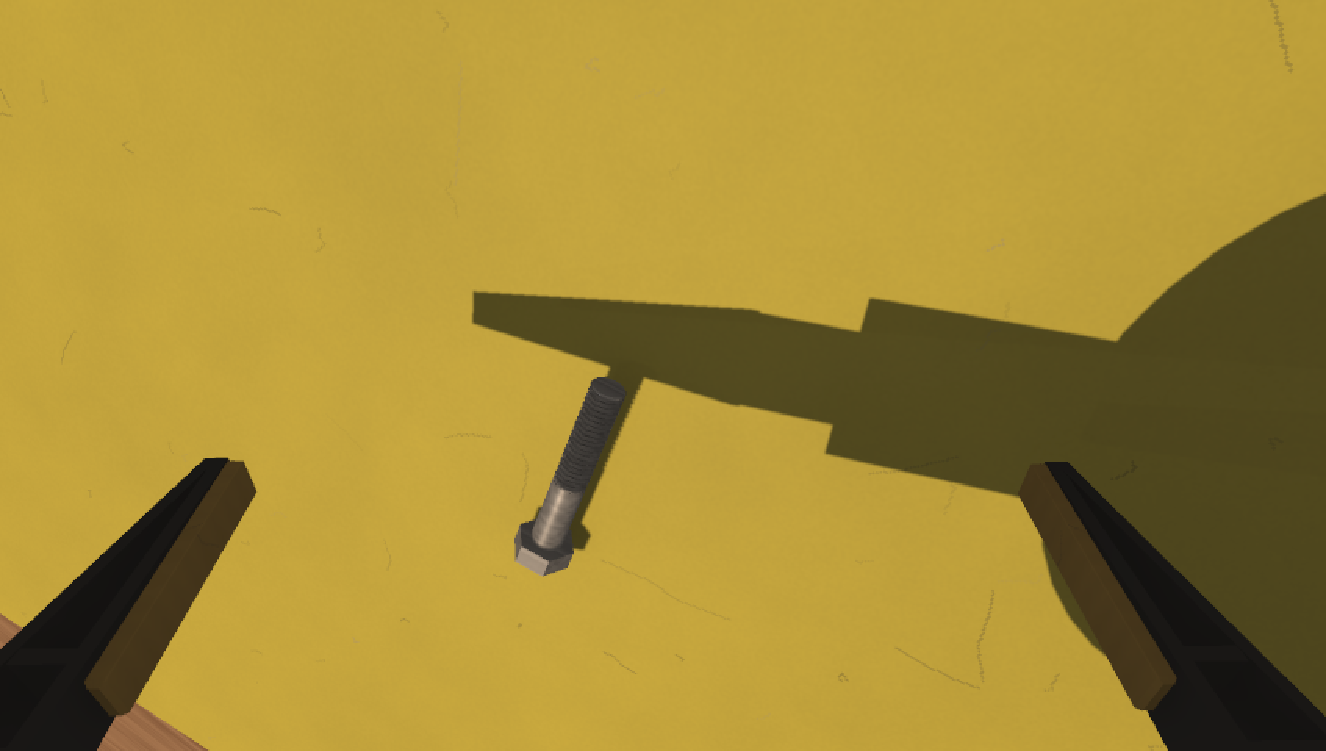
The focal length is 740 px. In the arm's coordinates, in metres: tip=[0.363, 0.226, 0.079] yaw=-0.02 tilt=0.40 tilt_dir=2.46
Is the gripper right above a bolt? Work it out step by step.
Bolt: pixel (569, 482)
Going straight down, the gripper lands at: (697, 391)
Error right in the picture ≈ -0.020 m
Error up in the picture ≈ -0.016 m
Picture right, in the arm's axes = (cos(yaw), sin(yaw)) = (cos(-0.02), sin(-0.02)) = (1.000, -0.020)
Picture up, in the arm's axes = (-sin(yaw), cos(yaw)) = (0.020, 1.000)
Move = error right × picture right + error up × picture up = -0.020 × (1.000, -0.020) + (-0.016) × (0.020, 1.000) = (-0.020, -0.016) m
New position = tip + move = (0.363, 0.226) + (-0.020, -0.016) = (0.343, 0.210) m
Length of the move = √((-0.020)² + (-0.016)²) = 0.026 m
Lined up (within 0.02 m)? 0.026 ≥ 0.02, so no
